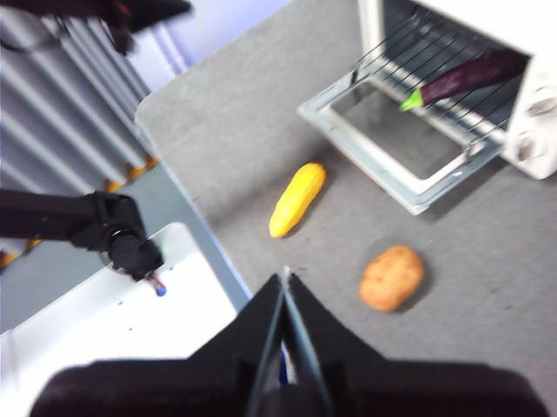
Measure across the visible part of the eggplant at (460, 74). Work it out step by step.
Actual size ≈ 3.7 cm
Edge pixels: (458, 65), (466, 91)
Size in pixels = √((466 - 458)² + (91 - 65)²) = 27 px
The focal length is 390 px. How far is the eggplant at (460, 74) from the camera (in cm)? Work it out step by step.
Distance from the camera = focal length × actual size / size in pixels = 390 × 3.7 / 27 = 53.4 cm
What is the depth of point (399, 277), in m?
0.480
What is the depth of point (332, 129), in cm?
64.6
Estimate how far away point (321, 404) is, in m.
0.074
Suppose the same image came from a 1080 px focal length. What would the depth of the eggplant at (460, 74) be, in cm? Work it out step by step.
Distance from the camera = focal length × actual size / size in pixels = 1080 × 3.7 / 27 = 148.0 cm
